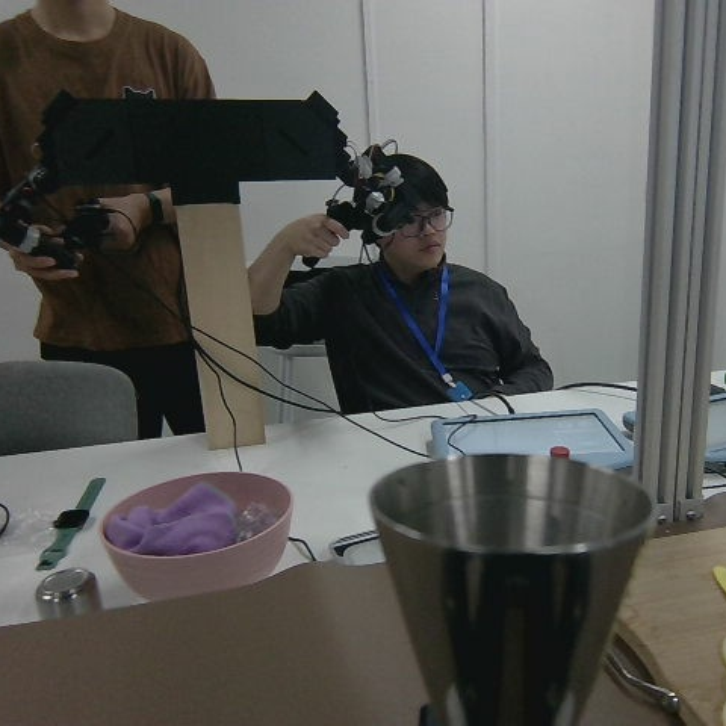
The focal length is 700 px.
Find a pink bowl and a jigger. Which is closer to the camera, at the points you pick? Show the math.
Pink bowl: at (195, 530), depth: about 69.1 cm
Jigger: at (513, 598), depth: about 15.8 cm
Depths: 15.8 < 69.1
Answer: jigger
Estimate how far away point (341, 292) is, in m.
1.580
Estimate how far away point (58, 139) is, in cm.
98.7
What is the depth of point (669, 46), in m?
0.563
